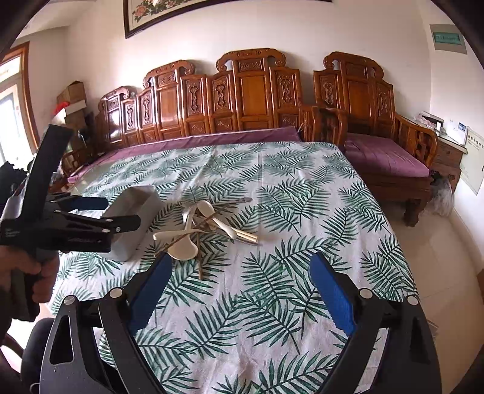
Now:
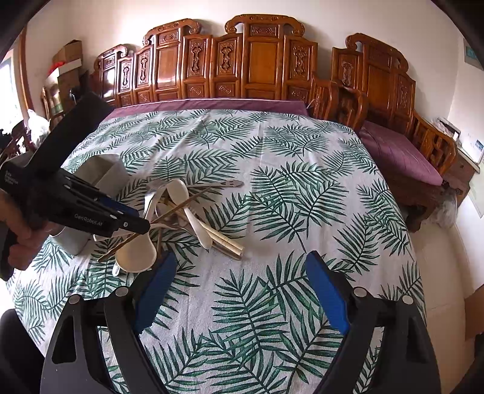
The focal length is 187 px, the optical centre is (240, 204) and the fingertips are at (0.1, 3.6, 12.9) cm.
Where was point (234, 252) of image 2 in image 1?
[252, 240]
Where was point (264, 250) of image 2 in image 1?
[271, 238]
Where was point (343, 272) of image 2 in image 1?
[330, 245]
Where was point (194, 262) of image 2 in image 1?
[225, 251]
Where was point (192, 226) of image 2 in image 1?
[221, 228]
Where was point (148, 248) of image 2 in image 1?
[191, 245]
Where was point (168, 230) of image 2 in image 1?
[203, 234]
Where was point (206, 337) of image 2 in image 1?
[239, 296]
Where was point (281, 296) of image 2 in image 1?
[287, 264]
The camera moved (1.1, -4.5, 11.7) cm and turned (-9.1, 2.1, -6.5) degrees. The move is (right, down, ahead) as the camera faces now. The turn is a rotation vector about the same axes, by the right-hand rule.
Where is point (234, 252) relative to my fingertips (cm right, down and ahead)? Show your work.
Match in image 1: (252, 240)
Lens distortion: small
With the camera's turn undone = (252, 240) rotated by (9.1, -2.1, 6.5) degrees = (243, 211)
Disparity in y = 211 - 252 = -41 px
Pixels from centre = 211 - 204 = 7 px
Depth = (focal length · move down - pixels from centre · move ahead) / disparity = (187 · (-4.5) - 7 · 11.7) / (-41) = (-841.5 - 81.9) / (-41) = -923.4 / (-41) = 22.5 cm
Right of the camera = (x - centre x) · depth / focal length = (234 - 240) · 22.5 / 187 = -0.7 cm
Down from the camera = (y - centre y) · depth / focal length = (252 - 204) · 22.5 / 187 = 5.8 cm
From the fingertips = (right, down, depth) - fingertips = (-0.7, 5.8, 22.5) - (0.1, 3.6, 12.9) = (-0.8, 2.2, 9.6) cm
Between the fingers? no
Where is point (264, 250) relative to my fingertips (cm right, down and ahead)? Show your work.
Match in image 1: (271, 238)
Lens distortion: small
With the camera's turn undone = (271, 238) rotated by (9.1, -2.1, 6.5) degrees = (261, 211)
Disparity in y = 211 - 250 = -39 px
Pixels from centre = 211 - 204 = 7 px
Depth = (focal length · move down - pixels from centre · move ahead) / disparity = (187 · (-4.5) - 7 · 11.7) / (-39) = (-841.5 - 81.9) / (-39) = -923.4 / (-39) = 23.7 cm
Right of the camera ≈ 3.0 cm
Down from the camera ≈ 6.0 cm
From the fingertips = (right, down, depth) - fingertips = (3.0, 6.0, 23.7) - (0.1, 3.6, 12.9) = (2.9, 2.4, 10.8) cm
Between the fingers? no
